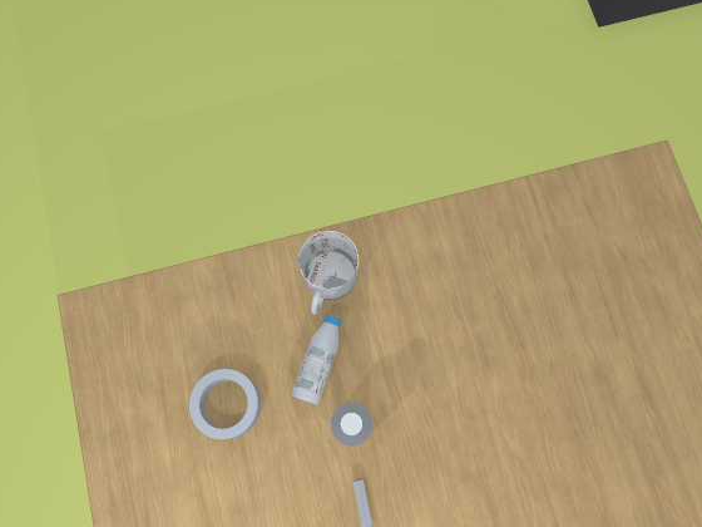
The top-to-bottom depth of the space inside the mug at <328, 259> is 12.1 cm.
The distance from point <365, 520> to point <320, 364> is 24.7 cm.
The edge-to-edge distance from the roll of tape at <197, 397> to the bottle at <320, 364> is 5.1 cm.
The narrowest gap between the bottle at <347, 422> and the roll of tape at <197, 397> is 11.9 cm.
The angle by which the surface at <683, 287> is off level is 0°.
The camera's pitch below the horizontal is 77°.
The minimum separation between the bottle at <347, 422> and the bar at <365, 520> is 5.4 cm.
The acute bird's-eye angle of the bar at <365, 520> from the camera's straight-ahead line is 11°.
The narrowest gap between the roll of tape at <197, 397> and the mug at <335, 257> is 14.4 cm.
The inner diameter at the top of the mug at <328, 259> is 9.0 cm.
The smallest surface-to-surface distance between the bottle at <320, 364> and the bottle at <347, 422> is 3.1 cm.
